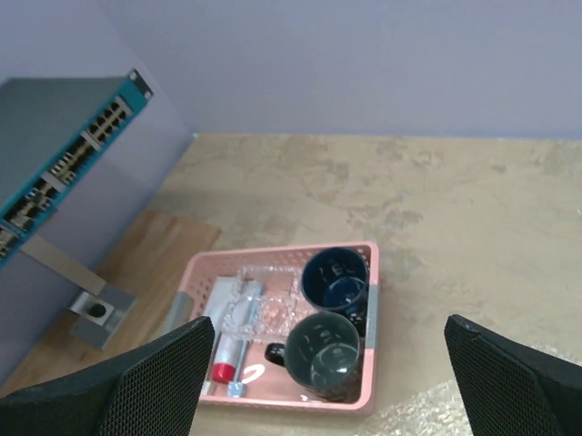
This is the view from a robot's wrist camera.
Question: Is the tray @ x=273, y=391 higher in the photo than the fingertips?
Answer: No.

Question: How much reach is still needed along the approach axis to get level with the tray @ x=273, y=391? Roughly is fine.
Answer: About 0.16m, forward only.

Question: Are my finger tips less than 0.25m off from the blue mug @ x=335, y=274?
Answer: no

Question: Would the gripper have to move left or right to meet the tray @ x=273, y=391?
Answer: Easy: left.

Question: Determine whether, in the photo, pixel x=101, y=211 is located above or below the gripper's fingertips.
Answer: In the photo, pixel x=101, y=211 is above the gripper's fingertips.

